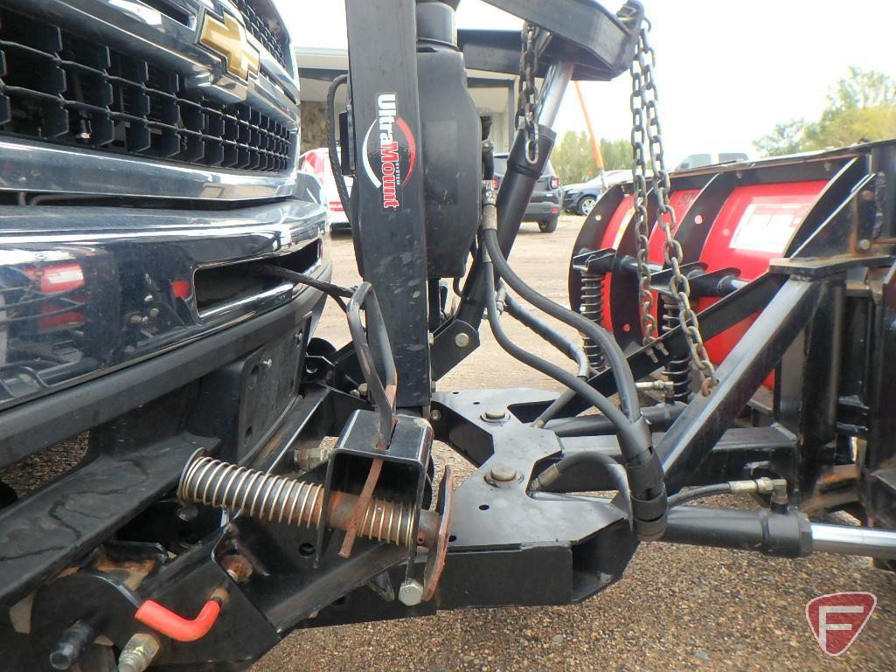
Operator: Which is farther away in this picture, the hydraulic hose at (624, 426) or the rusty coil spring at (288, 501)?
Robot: hydraulic hose
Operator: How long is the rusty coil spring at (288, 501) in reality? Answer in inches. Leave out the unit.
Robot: 8.2
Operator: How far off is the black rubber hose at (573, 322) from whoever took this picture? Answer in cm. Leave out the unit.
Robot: 99.4
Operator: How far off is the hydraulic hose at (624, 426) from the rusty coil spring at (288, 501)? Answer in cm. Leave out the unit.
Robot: 36.3
